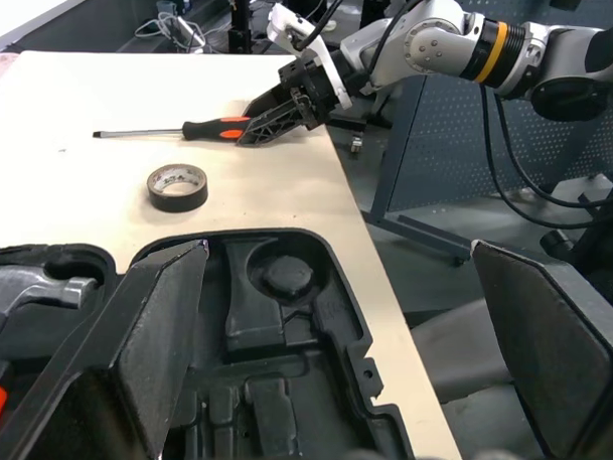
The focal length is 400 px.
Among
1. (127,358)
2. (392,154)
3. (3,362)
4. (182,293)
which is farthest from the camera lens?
(392,154)

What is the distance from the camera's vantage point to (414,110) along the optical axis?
3.394ft

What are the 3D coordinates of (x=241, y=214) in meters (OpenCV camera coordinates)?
(-0.056, -0.013, 0.350)

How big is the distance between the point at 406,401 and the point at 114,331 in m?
0.215

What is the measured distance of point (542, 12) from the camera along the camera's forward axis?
89.0 centimetres

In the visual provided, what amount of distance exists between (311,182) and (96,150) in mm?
227

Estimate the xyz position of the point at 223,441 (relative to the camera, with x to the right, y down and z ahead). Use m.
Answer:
(-0.041, 0.105, 0.198)

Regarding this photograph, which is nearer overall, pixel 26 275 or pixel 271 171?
pixel 26 275

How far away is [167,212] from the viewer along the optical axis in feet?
1.144

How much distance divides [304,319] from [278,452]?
84mm

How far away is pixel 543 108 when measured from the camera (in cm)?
36.8

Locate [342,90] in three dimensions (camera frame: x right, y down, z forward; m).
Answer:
(0.037, -0.143, 0.410)

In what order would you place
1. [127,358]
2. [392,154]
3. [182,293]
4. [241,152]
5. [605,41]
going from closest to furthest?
[127,358]
[182,293]
[605,41]
[241,152]
[392,154]

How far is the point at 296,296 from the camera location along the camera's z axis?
0.270 m

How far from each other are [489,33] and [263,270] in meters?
0.293

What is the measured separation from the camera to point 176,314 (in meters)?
0.082

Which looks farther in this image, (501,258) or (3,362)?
(3,362)

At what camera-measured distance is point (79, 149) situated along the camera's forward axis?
0.414 m

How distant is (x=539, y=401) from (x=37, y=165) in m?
0.447

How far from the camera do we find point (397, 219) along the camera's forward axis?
1277 mm

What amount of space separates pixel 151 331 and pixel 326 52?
39.4 cm

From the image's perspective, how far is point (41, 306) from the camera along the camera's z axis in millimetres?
240

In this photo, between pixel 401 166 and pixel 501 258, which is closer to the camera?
pixel 501 258
